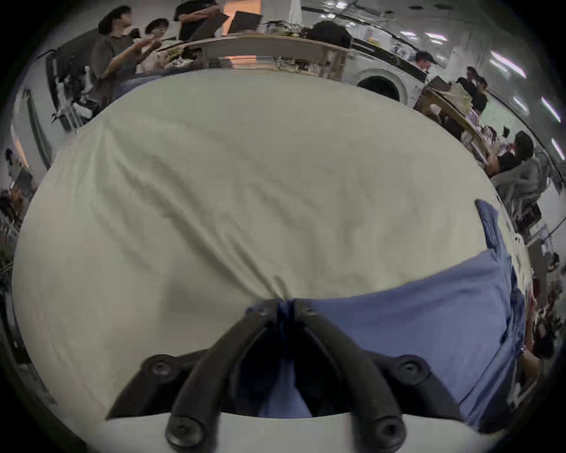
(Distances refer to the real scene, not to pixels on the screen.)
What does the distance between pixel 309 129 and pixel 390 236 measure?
0.169 meters

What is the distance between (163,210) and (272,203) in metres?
0.093

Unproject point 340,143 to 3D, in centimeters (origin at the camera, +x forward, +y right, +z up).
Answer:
(19.5, 7.6, 11.0)

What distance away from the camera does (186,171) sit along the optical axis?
0.139 m

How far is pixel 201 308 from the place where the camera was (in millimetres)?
90

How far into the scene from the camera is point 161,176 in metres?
0.133

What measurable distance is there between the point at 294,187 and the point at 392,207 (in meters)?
0.104

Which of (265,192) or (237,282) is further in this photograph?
(265,192)

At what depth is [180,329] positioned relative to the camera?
82 millimetres

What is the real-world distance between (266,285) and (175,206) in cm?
9.7

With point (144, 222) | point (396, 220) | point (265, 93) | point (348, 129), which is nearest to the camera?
point (144, 222)

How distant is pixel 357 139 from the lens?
21.1 centimetres

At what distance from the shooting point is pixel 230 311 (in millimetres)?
92

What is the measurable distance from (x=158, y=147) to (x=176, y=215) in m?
0.119

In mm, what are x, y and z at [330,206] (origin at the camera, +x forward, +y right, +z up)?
(138, 40, 17)

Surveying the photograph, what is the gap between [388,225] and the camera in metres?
0.139

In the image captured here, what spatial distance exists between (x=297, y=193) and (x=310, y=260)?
0.060 m

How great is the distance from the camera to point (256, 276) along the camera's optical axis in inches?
4.16

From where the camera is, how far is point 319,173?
15.7 centimetres

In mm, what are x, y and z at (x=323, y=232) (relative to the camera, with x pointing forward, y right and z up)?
(123, 30, -4)

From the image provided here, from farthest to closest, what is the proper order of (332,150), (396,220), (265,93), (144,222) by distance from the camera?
(265,93) > (332,150) > (396,220) > (144,222)

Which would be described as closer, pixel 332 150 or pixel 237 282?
pixel 237 282
